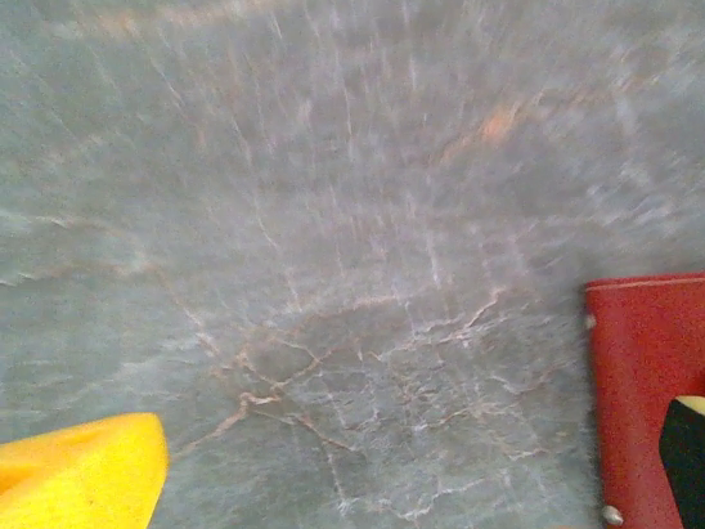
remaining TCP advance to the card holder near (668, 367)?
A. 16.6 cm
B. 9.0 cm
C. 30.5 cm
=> B.
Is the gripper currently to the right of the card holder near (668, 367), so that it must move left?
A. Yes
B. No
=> B.
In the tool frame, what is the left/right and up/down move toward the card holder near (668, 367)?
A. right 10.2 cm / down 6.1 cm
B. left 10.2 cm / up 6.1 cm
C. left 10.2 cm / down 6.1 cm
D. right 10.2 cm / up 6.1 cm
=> A.
